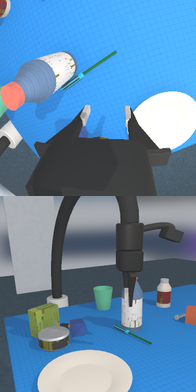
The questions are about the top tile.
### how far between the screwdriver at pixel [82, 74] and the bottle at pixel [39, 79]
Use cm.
12.5 centimeters

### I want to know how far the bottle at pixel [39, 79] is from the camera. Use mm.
156 millimeters

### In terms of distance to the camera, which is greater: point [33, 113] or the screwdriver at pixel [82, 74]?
Point [33, 113]

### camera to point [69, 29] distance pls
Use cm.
24.4 centimeters

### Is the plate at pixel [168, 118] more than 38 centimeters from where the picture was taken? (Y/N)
N

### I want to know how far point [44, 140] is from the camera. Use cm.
39.6 centimeters

